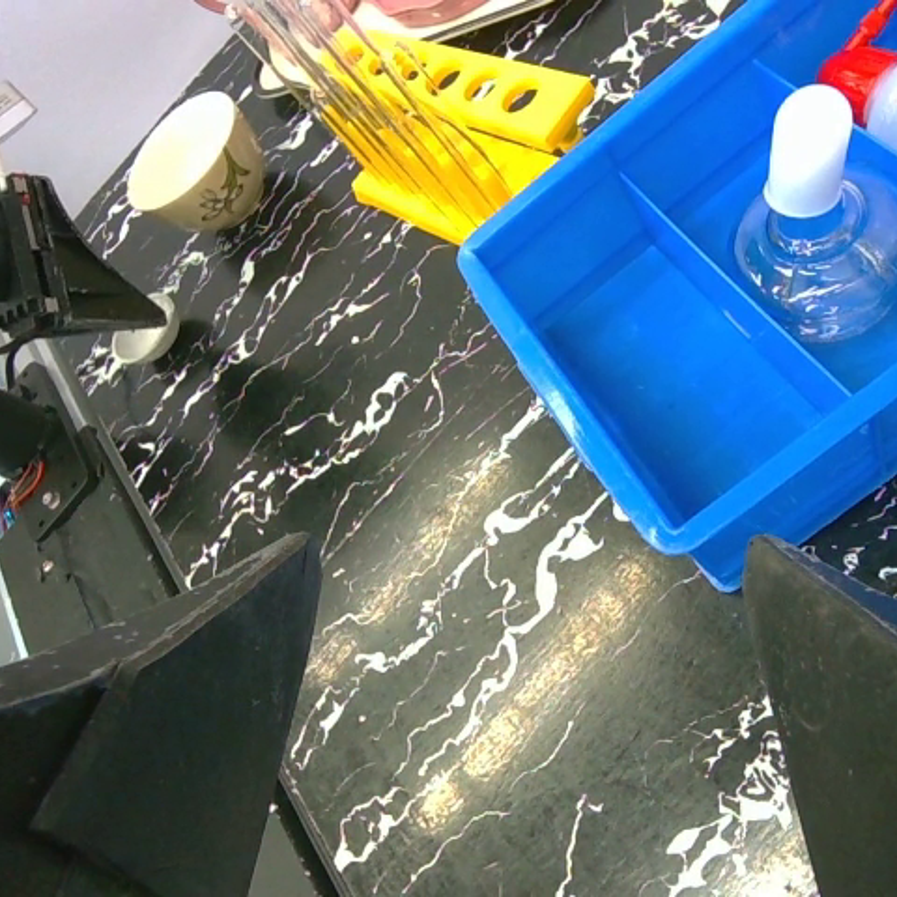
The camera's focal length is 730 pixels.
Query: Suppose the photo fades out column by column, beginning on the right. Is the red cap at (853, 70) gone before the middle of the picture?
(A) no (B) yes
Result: B
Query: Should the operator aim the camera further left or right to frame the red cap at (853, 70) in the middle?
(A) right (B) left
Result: A
